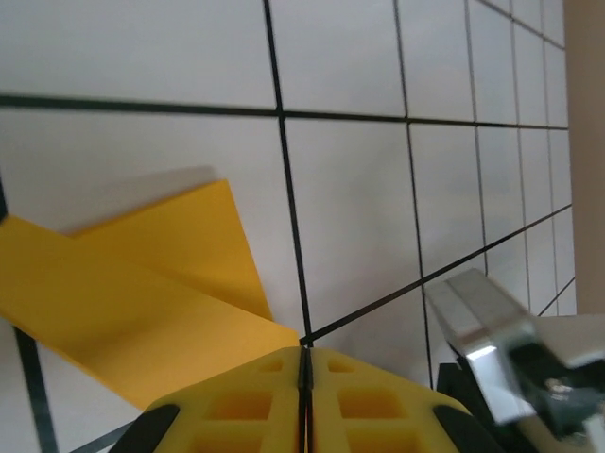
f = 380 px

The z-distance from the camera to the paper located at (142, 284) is 11.4 cm.
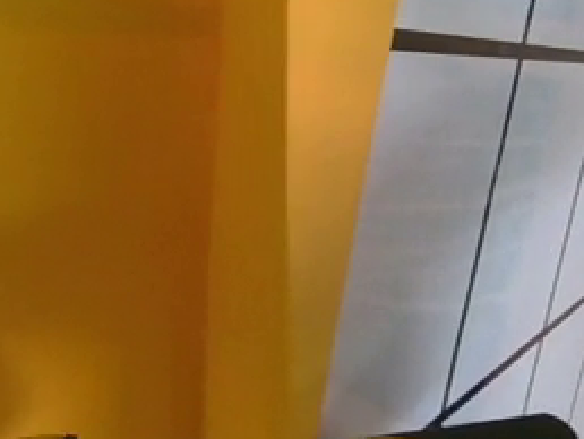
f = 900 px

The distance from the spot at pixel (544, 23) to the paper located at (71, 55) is 17.2 cm.
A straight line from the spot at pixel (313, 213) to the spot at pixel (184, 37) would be 5.1 cm long.
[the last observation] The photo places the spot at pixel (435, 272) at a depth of 21.6 cm.
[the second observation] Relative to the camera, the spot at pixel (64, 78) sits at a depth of 9.3 cm.
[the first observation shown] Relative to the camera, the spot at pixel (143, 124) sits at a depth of 12.0 cm.
